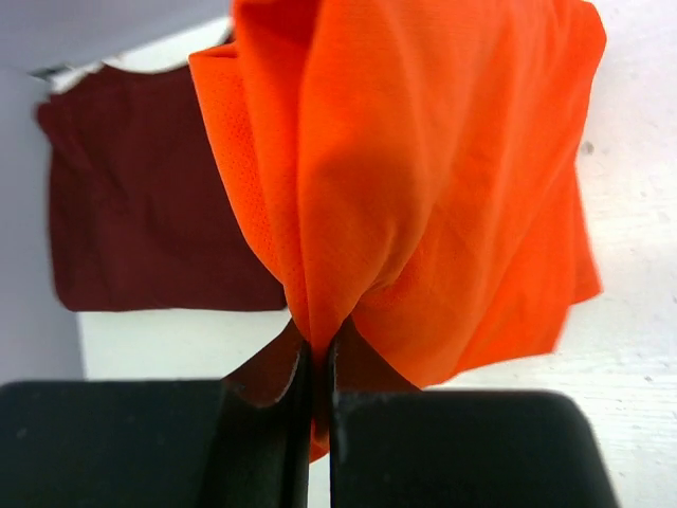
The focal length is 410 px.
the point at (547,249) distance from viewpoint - 24.2 cm
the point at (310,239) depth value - 10.4 cm
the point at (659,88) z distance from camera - 24.3 cm
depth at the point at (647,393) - 25.2 cm
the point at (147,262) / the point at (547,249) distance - 31.9 cm
